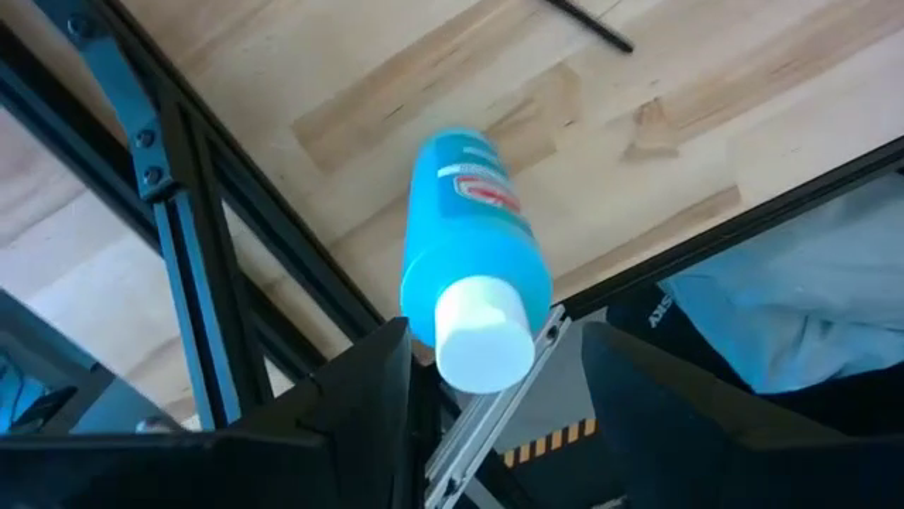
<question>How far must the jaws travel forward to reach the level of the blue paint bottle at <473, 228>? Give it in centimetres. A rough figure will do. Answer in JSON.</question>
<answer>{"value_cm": 4}</answer>
